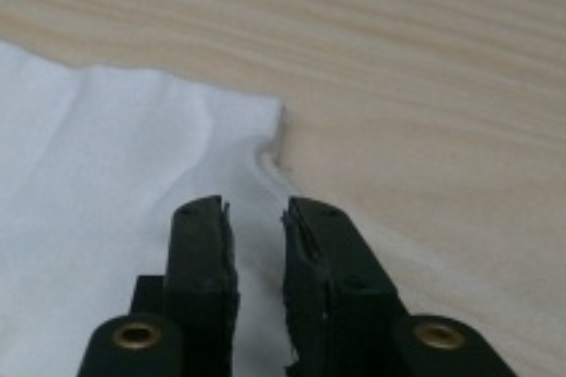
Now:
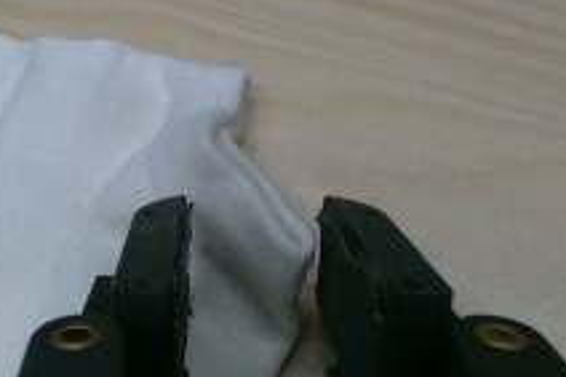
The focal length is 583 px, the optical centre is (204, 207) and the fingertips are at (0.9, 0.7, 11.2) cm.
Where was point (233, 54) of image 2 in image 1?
[269, 83]
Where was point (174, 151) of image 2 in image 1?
[220, 172]
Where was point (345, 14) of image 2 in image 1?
[371, 46]
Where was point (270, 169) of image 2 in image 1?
[306, 189]
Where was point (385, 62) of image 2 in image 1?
[409, 91]
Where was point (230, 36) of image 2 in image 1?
[266, 66]
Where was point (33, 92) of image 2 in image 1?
[86, 117]
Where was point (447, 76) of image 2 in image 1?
[466, 103]
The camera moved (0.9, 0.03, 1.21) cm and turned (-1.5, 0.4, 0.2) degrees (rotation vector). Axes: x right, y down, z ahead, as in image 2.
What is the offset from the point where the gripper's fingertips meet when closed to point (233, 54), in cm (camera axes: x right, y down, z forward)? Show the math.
Match in image 1: (269, 83)
Lens distortion: small
With the camera's turn undone = (269, 83) rotated by (1.5, -0.4, -0.2) degrees = (265, 67)
Shift in x = 265 - 233 = 32 px
Pixels from centre = 265 - 204 = 61 px
Depth = (focal length · move right - pixels from centre · move ahead) / shift = (583 · 0.9 - 61 · 1.21) / 32 = (524.7 - 73.81) / 32 = 450.89 / 32 = 14.1 cm
Right of the camera = (x - centre x) · depth / focal length = (233 - 204) · 14.1 / 583 = 0.7 cm
Down from the camera = (y - centre y) · depth / focal length = (54 - 207) · 14.1 / 583 = -3.7 cm
Offset = (right, down, depth) - fingertips = (0.7, -3.7, 14.1) - (0.9, 0.7, 11.2) = (-0.2, -4.4, 2.9) cm
Between the fingers? no
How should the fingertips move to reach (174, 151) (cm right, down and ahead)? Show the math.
Match in image 1: (220, 172)
Lens distortion: small
With the camera's turn undone = (220, 172) rotated by (1.5, -0.4, -0.2) degrees = (216, 157)
Shift in x = 216 - 174 = 42 px
Pixels from centre = 216 - 204 = 12 px
Depth = (focal length · move right - pixels from centre · move ahead) / shift = (583 · 0.9 - 12 · 1.21) / 42 = (524.7 - 14.52) / 42 = 510.18 / 42 = 12.1 cm
Right of the camera = (x - centre x) · depth / focal length = (174 - 204) · 12.1 / 583 = -0.6 cm
Down from the camera = (y - centre y) · depth / focal length = (151 - 207) · 12.1 / 583 = -1.2 cm
Offset = (right, down, depth) - fingertips = (-0.6, -1.2, 12.1) - (0.9, 0.7, 11.2) = (-1.5, -1.9, 0.9) cm
Between the fingers? maybe
